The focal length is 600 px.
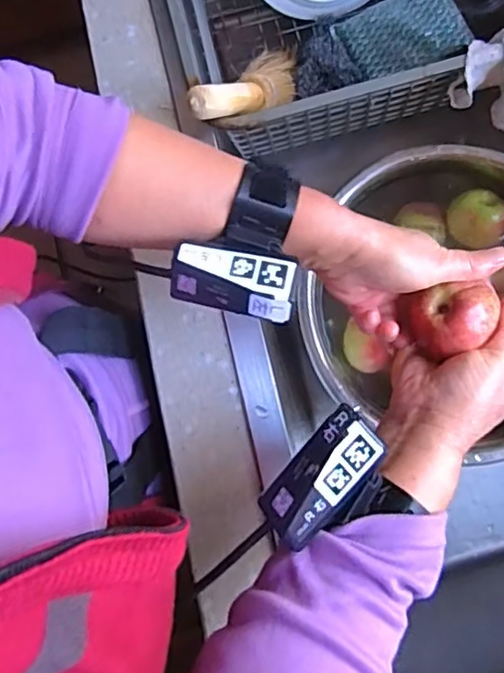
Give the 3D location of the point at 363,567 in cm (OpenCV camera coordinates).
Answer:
(5.9, 10.9, 33.2)

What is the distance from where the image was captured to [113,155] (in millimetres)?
312

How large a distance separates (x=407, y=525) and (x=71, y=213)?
0.788 ft

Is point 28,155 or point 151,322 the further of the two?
point 151,322

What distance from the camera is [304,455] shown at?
13.48 inches

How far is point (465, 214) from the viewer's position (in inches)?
21.67

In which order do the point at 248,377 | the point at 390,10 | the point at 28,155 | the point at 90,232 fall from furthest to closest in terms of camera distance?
the point at 390,10, the point at 248,377, the point at 90,232, the point at 28,155

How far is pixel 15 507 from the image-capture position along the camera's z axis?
0.951ft

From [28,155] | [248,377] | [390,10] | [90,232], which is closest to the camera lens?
[28,155]

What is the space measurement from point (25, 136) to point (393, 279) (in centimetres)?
21.7

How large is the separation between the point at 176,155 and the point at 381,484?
0.213 meters

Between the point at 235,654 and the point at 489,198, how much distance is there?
1.405ft

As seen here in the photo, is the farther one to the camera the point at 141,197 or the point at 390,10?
the point at 390,10

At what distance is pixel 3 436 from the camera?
292mm

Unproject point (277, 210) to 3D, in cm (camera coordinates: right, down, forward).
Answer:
(1.5, -7.4, 33.6)

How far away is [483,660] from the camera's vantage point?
0.478 m

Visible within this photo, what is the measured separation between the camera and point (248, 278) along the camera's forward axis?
322 millimetres

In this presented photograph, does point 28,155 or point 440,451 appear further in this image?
point 440,451

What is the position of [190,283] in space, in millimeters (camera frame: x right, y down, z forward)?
(-32, -32, 333)

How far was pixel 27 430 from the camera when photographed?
31.0cm

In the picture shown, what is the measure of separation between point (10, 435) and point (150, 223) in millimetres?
120

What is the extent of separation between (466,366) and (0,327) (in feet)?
0.838

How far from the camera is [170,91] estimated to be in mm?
465
